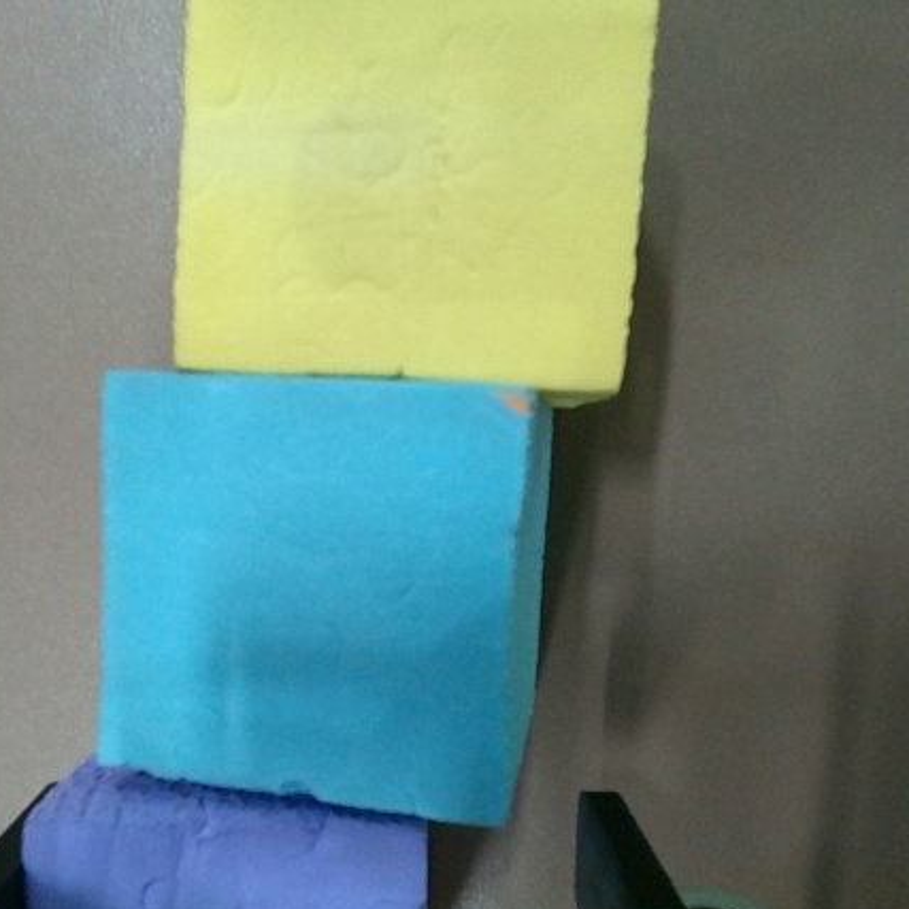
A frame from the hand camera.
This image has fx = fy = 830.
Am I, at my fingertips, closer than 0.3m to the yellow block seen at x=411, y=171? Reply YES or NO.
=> YES
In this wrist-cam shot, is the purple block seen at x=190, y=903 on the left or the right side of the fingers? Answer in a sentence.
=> It's left for the purple block seen at x=190, y=903.
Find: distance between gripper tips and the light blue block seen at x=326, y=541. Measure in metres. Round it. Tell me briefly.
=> Looks like 0.08m.
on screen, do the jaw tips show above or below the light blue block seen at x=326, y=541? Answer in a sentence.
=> In the image, the jaw tips are below the light blue block seen at x=326, y=541.
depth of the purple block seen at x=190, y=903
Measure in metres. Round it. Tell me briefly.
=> About 0.12m.
